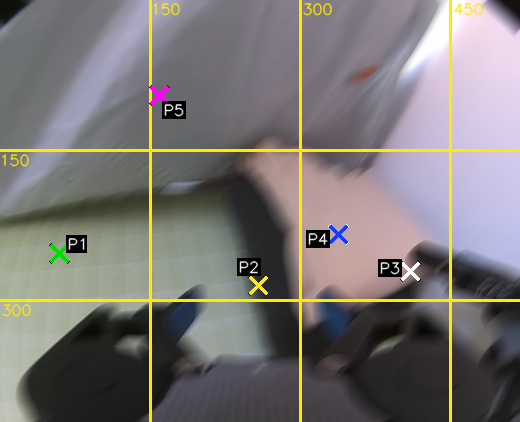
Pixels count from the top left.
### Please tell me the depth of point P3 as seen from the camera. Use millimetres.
about 243 mm

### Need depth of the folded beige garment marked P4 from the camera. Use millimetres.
about 255 mm

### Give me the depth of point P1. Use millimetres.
about 261 mm

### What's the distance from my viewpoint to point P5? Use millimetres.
about 216 mm

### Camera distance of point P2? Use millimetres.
about 277 mm

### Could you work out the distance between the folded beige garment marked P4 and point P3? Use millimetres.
about 103 mm

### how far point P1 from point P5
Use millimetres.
about 259 mm

